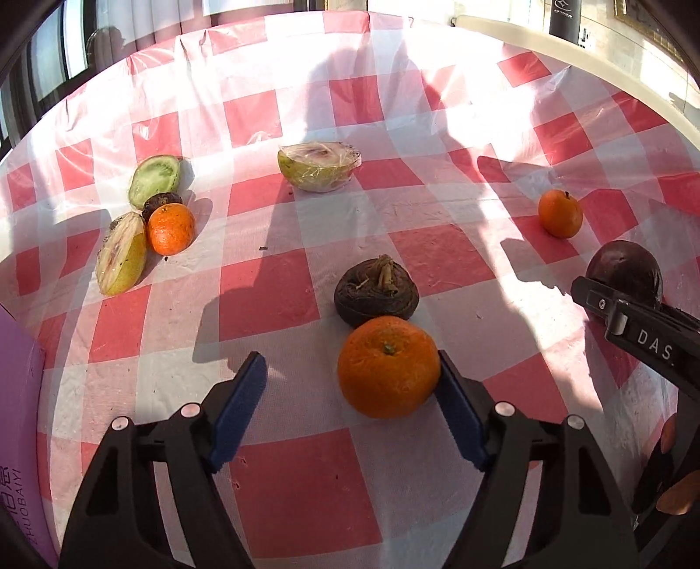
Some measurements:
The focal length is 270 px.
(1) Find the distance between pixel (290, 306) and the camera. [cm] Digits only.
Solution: 14.3
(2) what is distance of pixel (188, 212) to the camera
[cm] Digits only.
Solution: 16.5
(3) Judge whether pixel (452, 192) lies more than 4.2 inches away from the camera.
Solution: yes
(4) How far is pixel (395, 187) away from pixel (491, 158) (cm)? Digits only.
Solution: 13.4
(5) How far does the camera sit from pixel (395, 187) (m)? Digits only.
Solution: 0.214
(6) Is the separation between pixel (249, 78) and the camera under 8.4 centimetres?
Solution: no
